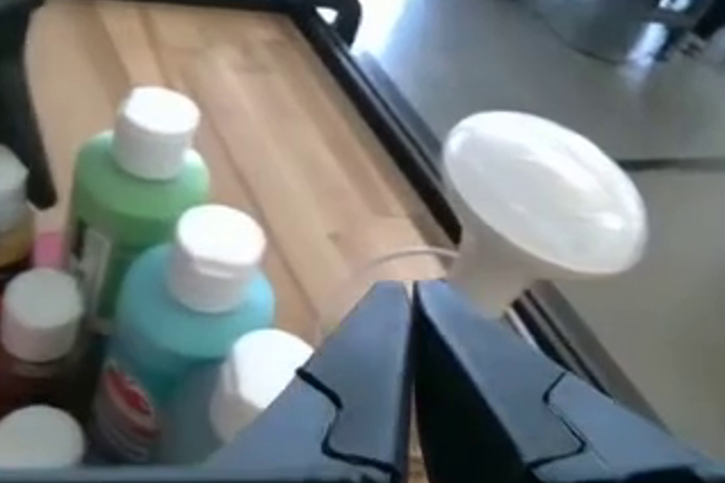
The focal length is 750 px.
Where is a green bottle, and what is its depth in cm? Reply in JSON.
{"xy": [142, 178], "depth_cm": 26.2}
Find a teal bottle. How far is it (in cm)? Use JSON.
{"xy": [199, 299], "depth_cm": 22.3}
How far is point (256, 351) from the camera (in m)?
0.195
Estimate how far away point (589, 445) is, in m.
0.060
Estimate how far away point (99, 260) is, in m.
0.271
